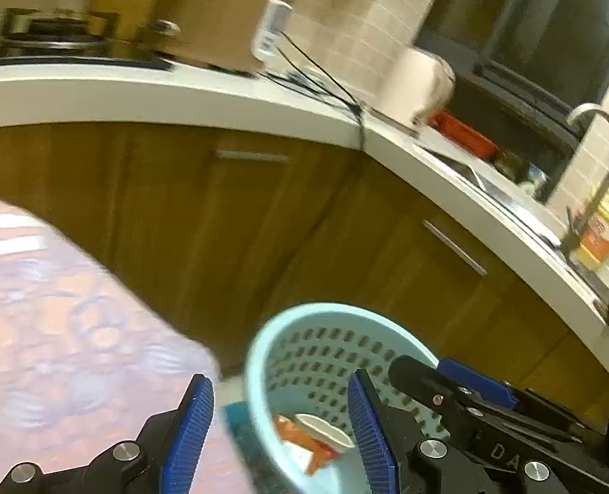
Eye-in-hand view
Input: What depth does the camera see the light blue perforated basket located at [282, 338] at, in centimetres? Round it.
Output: 37 centimetres
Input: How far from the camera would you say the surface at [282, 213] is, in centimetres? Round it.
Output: 68 centimetres
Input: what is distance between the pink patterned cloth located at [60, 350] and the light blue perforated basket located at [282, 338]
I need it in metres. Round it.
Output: 0.23 metres
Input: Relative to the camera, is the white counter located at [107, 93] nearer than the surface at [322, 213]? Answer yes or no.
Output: yes
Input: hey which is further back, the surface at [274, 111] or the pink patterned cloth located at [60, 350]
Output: the surface at [274, 111]
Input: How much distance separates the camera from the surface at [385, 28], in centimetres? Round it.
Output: 102 centimetres
